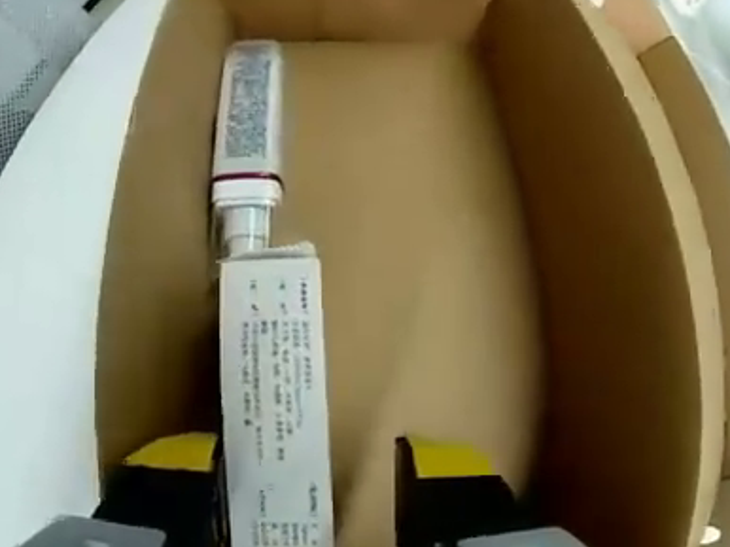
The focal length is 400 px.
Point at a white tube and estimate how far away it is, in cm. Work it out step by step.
Location: (248, 123)
Edge pixels: (214, 149), (279, 149)
Span in pixels = 279 − 214 = 65 px
Real span ≈ 2.7 cm
Distance = focal length × real span ÷ span in pixels = 400 × 2.7 ÷ 65 = 16.6 cm
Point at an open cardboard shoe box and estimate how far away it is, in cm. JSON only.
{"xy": [594, 218], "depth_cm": 12.2}
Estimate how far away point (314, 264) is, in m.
0.101
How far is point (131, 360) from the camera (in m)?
0.096
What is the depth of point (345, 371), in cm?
15.5
